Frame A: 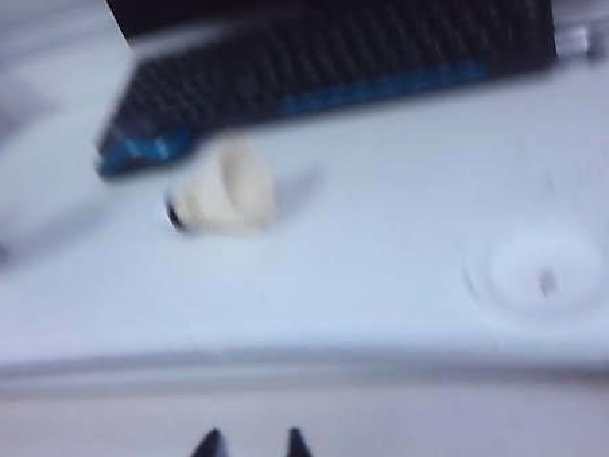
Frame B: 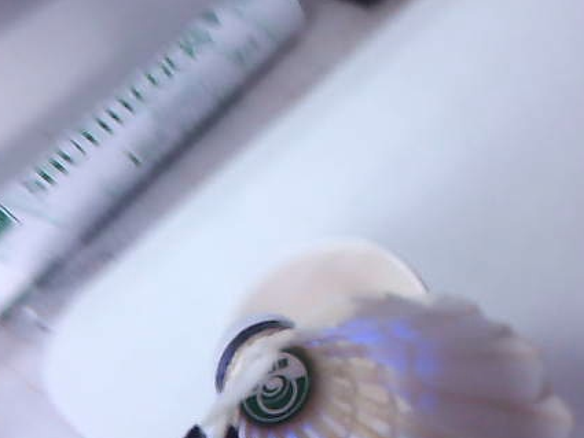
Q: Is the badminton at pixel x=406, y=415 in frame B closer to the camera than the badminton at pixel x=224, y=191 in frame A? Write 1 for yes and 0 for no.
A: 1
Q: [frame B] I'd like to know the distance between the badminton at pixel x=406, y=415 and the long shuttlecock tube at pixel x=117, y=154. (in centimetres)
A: 37.5 centimetres
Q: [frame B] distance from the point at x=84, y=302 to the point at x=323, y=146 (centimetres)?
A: 17.7 centimetres
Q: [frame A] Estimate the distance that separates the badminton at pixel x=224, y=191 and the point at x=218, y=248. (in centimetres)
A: 4.2 centimetres
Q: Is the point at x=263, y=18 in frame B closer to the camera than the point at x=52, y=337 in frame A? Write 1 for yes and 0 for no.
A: 0
